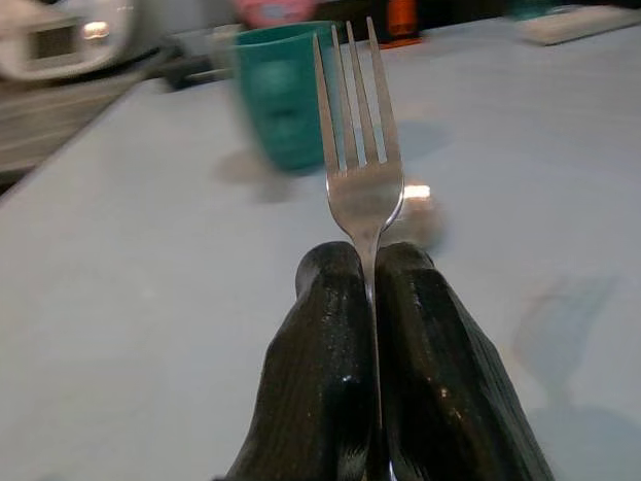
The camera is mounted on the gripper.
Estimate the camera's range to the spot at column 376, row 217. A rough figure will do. 0.11 m
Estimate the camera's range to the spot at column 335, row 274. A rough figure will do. 0.08 m
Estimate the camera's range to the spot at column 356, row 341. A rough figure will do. 0.06 m
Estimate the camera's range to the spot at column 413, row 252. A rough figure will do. 0.09 m
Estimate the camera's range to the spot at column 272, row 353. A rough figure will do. 0.07 m
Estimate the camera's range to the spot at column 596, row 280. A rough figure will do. 0.19 m
